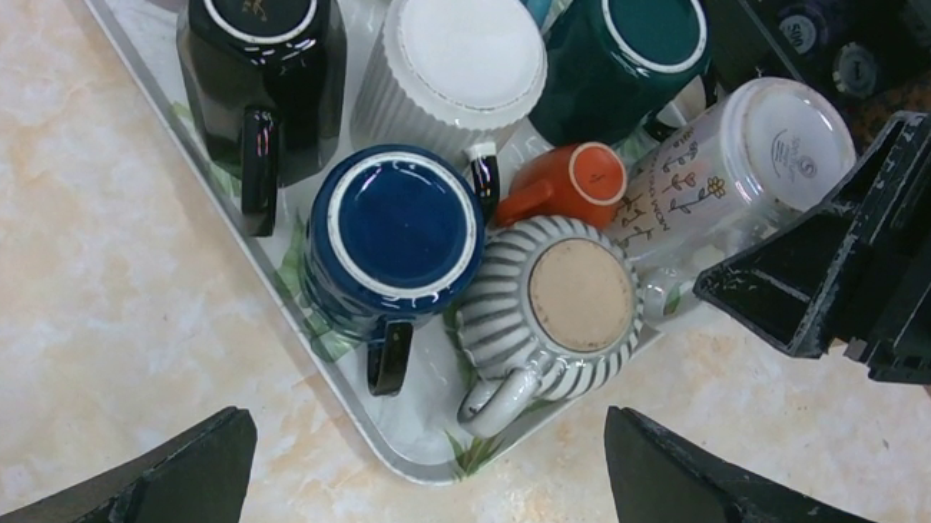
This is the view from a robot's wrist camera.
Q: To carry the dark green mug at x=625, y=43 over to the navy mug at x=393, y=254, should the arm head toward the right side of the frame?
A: No.
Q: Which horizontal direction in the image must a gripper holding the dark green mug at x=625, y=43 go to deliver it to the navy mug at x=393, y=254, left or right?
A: Left.
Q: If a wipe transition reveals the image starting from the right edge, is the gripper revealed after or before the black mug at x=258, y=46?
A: Before.
